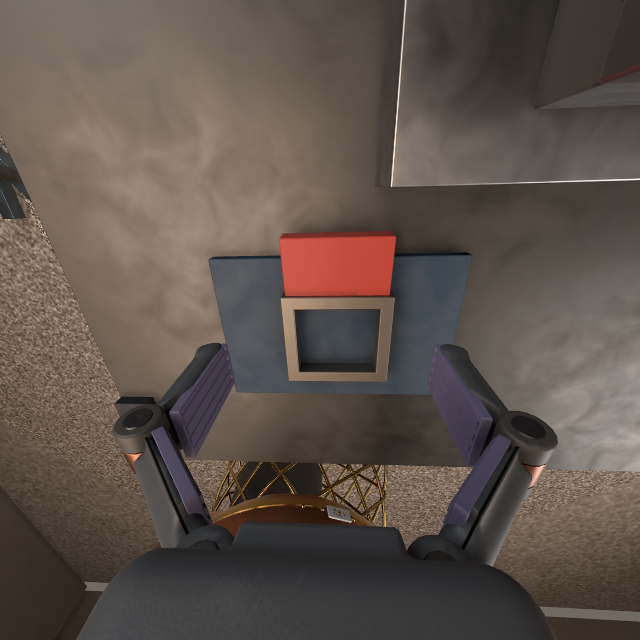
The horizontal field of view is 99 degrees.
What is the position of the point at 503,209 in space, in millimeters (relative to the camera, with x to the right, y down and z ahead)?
(196, -118, 293)

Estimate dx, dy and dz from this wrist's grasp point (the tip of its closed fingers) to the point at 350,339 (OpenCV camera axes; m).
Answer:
(0.035, 0.004, 0.222)

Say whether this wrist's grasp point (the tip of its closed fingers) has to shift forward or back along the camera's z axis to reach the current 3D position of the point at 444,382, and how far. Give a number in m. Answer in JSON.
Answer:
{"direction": "back", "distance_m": 0.021}

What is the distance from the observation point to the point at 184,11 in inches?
9.32

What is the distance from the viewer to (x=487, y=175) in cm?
20.2

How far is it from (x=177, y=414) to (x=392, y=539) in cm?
7.5

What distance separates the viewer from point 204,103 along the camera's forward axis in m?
0.265

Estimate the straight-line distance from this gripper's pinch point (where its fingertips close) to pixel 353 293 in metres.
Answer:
0.186

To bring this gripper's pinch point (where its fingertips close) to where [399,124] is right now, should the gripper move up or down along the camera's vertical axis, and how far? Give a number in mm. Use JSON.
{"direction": "up", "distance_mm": 158}

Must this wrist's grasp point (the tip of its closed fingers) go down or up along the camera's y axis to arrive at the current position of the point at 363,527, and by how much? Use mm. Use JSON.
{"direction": "down", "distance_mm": 19}

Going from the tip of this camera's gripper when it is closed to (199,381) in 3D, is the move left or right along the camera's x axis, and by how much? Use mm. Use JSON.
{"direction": "left", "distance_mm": 51}

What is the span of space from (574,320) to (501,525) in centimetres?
39.5

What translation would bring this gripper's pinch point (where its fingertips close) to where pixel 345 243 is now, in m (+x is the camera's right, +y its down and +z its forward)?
(0.022, -0.100, 0.147)

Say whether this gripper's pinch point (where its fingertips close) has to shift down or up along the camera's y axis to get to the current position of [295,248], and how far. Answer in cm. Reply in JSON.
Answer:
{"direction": "up", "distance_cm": 9.6}

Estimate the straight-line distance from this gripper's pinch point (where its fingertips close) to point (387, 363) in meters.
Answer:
0.227

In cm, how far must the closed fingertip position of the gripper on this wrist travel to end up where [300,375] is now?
23.3

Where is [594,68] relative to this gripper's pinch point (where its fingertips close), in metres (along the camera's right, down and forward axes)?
(0.135, -0.149, 0.004)

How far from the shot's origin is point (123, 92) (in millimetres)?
264

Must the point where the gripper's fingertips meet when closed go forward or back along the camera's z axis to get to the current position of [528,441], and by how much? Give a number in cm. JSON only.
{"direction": "back", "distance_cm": 5.6}

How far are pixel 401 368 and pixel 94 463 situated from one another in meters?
2.444
